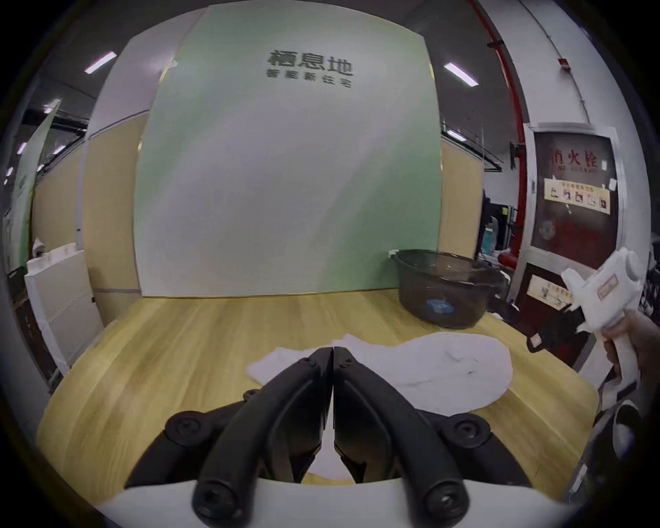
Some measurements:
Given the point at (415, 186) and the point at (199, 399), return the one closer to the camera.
the point at (199, 399)
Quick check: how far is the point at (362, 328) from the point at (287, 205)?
40.1 centimeters
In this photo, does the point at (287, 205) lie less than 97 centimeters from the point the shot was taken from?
yes
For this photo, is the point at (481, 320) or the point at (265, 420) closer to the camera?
the point at (265, 420)
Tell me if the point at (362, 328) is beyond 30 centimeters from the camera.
yes
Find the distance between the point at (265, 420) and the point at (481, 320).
66.7 centimeters
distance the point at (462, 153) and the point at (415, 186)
42.3 centimeters
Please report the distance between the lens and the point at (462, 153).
71.2 centimeters
